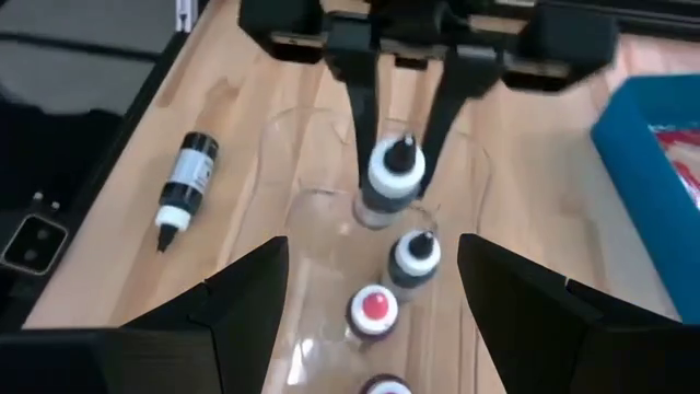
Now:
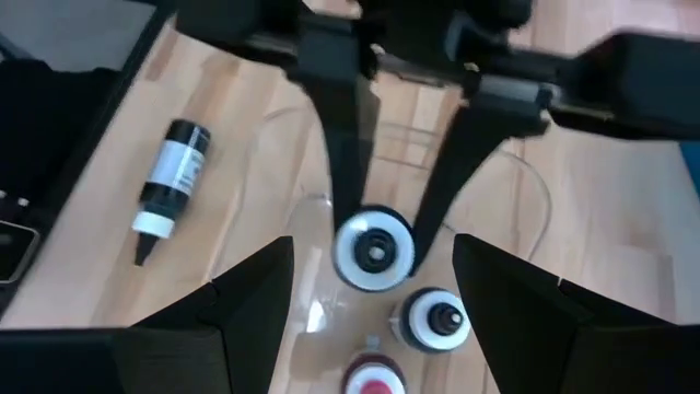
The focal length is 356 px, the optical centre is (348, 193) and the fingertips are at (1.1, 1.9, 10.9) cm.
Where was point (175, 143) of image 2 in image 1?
[191, 151]
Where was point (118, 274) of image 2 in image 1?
[141, 263]
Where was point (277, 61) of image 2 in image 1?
[301, 58]
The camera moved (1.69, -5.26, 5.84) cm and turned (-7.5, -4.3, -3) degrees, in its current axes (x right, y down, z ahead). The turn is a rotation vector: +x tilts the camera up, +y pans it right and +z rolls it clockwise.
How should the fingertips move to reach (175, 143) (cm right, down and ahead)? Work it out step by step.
In image 1: (191, 151)
Lens distortion: small
With the camera's turn undone = (191, 151) rotated by (7.5, 4.3, 3) degrees = (222, 97)
Shift in x = 222 - 175 = 47 px
Pixels from centre = 222 - 348 = -126 px
Depth = (focal length * move right - pixels from centre * move ahead) / shift = (356 * 1.69 - (-126) * 5.84) / 47 = (601.64 - (-735.84)) / 47 = 1337.48 / 47 = 28.5 cm
Right of the camera: about -14.0 cm
Down from the camera: about -4.0 cm
From the fingertips = (right, down, depth) - fingertips = (-14.0, -4.0, 28.5) - (1.1, 1.9, 10.9) = (-15.1, -5.9, 17.6) cm
Between the fingers? no
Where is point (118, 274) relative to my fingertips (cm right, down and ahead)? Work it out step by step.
In image 1: (141, 263)
Lens distortion: small
With the camera's turn undone = (141, 263) rotated by (7.5, 4.3, 3) degrees = (176, 204)
Shift in y = 204 - 274 = -70 px
Pixels from centre = 204 - 193 = 11 px
Depth = (focal length * move down - pixels from centre * move ahead) / shift = (356 * (-5.26) - 11 * 5.84) / (-70) = (-1872.56 - 64.24) / (-70) = -1936.8 / (-70) = 27.7 cm
Right of the camera: about -18.2 cm
Down from the camera: about 6.3 cm
From the fingertips = (right, down, depth) - fingertips = (-18.2, 6.3, 27.7) - (1.1, 1.9, 10.9) = (-19.3, 4.4, 16.8) cm
Between the fingers? no
